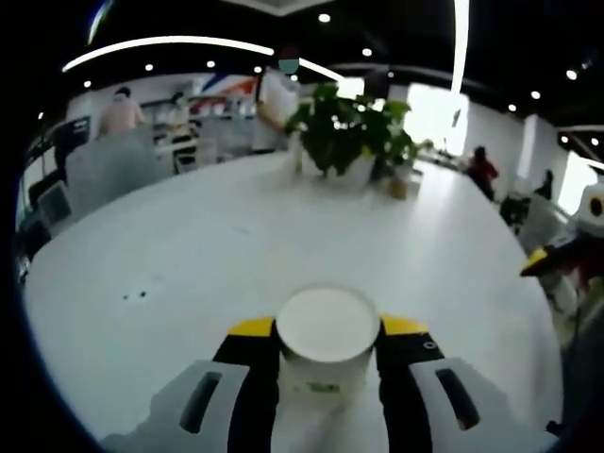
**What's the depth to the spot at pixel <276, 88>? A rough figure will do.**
Close to 101 centimetres.

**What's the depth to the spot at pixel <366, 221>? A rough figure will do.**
Close to 40 centimetres.

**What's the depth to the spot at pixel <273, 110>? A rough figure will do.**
Close to 104 centimetres.

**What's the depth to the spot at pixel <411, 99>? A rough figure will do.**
Close to 378 centimetres.

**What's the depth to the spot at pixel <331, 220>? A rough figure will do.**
Close to 39 centimetres.

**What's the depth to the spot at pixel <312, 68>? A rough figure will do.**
Close to 380 centimetres.

